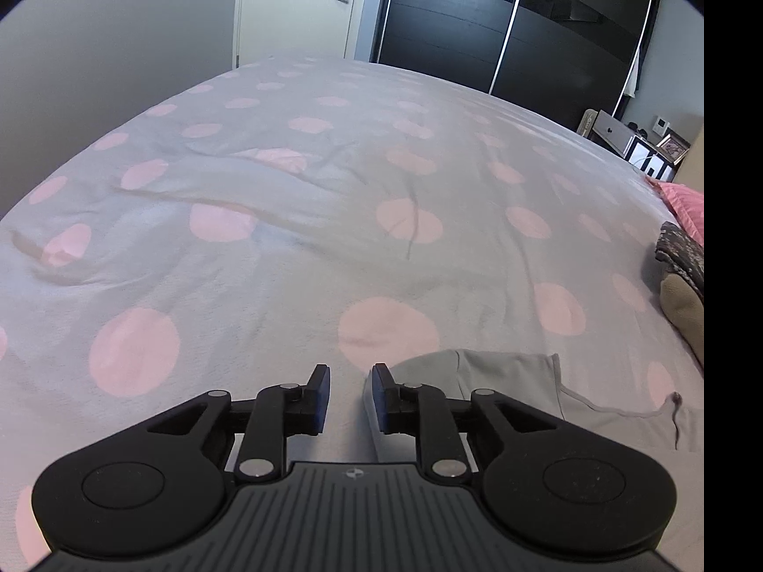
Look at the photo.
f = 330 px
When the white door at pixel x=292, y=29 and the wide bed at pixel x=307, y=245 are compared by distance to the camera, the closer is the wide bed.
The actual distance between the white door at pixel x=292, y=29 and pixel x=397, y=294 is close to 223 cm.
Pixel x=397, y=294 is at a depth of 26 cm.
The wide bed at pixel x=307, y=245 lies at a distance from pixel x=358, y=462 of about 18 cm.
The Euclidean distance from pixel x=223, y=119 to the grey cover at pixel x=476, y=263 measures 46 cm.
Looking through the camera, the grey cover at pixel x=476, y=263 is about 31 cm away.
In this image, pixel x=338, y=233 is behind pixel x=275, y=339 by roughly 8 cm.
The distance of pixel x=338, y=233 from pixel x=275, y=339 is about 13 cm.
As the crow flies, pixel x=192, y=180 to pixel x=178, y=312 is 19 cm.
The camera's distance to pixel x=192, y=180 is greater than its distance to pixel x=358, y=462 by 16 cm.
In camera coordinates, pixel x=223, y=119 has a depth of 47 cm.
